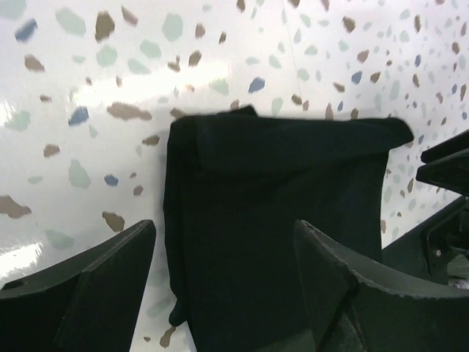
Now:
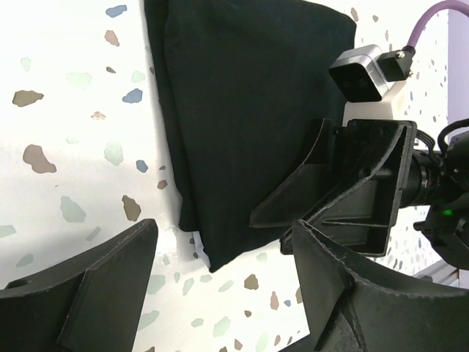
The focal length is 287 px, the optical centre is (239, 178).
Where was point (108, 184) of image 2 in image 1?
[83, 207]
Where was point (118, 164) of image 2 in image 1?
[87, 186]
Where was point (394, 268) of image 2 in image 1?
[439, 193]
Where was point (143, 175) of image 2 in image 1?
[115, 189]
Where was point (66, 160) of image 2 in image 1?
[36, 199]
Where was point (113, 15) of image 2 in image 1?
[24, 35]
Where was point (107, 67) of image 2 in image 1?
[40, 96]
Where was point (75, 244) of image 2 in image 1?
hidden
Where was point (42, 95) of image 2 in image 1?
out of view
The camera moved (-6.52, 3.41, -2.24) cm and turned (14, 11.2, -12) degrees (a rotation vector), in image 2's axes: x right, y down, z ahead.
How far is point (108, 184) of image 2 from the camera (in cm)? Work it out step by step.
In image 1: (83, 207)
Lens distortion: small
Without the rotation = (83, 207) rotated by (-14, -11.2, 12) degrees = (-21, 243)
Parallax in x = -21 - 108 = -129 px
Pixels from centre = -21 - 239 = -260 px
Depth = (focal length × move right - pixels from centre × move ahead) / parallax = (287 × (-6.52) - (-260) × (-2.24)) / (-129) = (-1871.24 - 582.4) / (-129) = -2453.64 / (-129) = 19.0 cm
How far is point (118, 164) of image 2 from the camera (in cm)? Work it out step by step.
In image 1: (87, 186)
Lens distortion: small
Without the rotation = (87, 186) rotated by (-14, -11.2, 12) degrees = (-5, 220)
Parallax in x = -5 - 118 = -123 px
Pixels from centre = -5 - 239 = -244 px
Depth = (focal length × move right - pixels from centre × move ahead) / parallax = (287 × (-6.52) - (-244) × (-2.24)) / (-123) = (-1871.24 - 546.56) / (-123) = -2417.8 / (-123) = 19.7 cm
